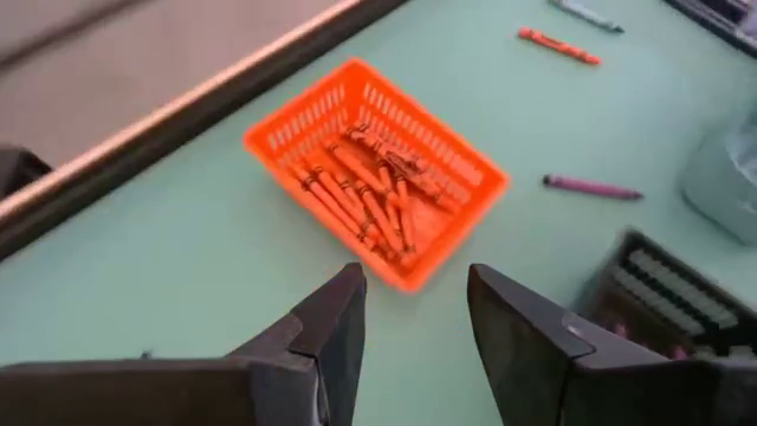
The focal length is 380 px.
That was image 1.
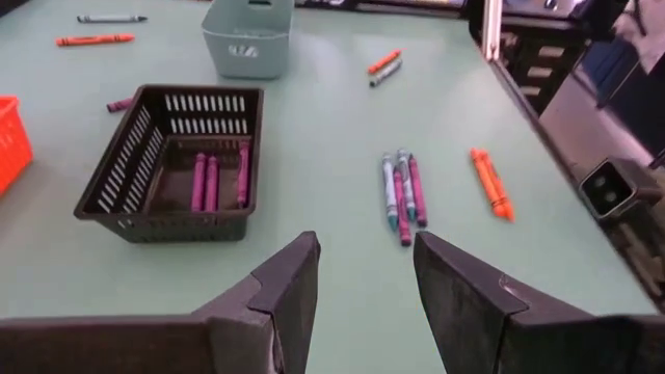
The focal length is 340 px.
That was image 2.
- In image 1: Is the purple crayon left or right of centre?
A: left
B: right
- B: right
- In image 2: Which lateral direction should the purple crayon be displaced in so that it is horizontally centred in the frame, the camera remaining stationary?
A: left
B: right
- B: right
